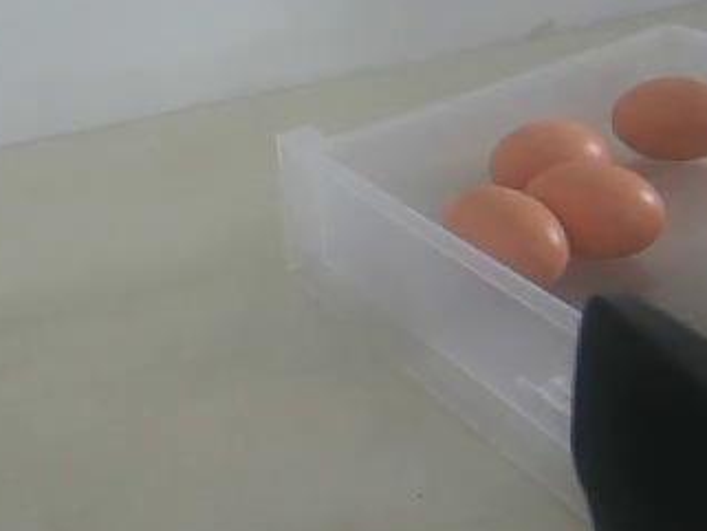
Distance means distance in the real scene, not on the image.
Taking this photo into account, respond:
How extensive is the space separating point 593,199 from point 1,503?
0.864 ft

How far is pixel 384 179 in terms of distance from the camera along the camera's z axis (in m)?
0.505

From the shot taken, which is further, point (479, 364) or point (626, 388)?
point (479, 364)

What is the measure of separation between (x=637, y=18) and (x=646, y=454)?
732mm

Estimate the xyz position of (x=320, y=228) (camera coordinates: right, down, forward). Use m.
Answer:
(-0.014, -0.016, 0.478)

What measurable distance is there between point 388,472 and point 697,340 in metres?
0.306

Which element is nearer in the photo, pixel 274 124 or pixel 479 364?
pixel 479 364

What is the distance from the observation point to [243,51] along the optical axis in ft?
2.296

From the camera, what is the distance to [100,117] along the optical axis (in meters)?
0.691

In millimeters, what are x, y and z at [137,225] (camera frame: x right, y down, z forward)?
(-115, -20, 571)

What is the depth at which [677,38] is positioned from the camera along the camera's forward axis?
57.0 centimetres

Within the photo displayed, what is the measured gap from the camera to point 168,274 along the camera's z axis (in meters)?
0.527

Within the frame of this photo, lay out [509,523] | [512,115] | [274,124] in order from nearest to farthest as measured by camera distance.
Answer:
[509,523] → [512,115] → [274,124]

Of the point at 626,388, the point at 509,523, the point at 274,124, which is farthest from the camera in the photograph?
the point at 274,124

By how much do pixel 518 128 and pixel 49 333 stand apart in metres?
0.238

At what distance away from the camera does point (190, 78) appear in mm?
698

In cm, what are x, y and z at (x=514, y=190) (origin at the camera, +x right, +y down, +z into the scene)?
(7.1, -3.4, 48.9)

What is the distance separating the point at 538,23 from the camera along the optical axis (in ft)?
2.531

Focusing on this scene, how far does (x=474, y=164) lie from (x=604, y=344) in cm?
42.5

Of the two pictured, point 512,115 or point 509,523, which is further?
point 512,115

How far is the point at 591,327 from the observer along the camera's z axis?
0.388 feet

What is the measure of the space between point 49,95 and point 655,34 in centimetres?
36.2

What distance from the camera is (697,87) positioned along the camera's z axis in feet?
1.720
